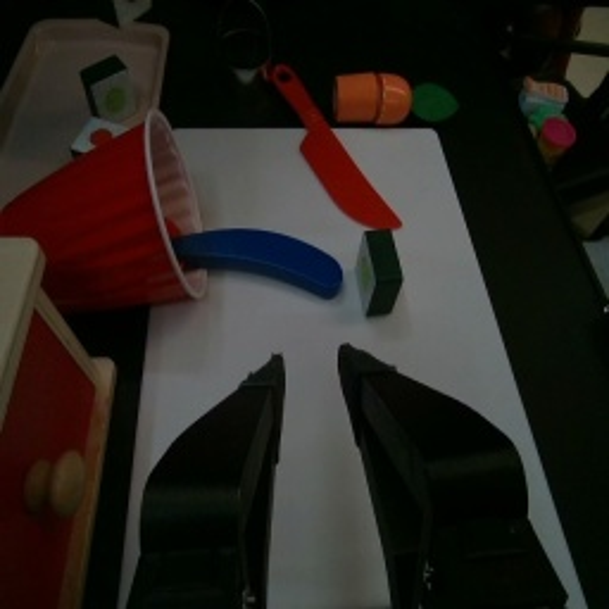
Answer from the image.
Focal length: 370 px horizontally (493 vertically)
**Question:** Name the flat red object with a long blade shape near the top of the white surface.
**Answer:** It is a red knife that looks like a plastic toy.

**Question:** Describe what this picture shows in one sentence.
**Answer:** A black two-fingered gripper reaches over a white board on a dark surface, with toy-like kitchen items, a cup and small blocks around it.

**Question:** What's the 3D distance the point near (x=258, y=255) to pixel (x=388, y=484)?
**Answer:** 167 mm

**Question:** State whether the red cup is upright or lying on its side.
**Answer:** Lying on its side

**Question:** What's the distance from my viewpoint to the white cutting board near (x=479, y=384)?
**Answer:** 243 mm

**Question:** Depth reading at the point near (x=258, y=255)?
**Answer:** 252 mm

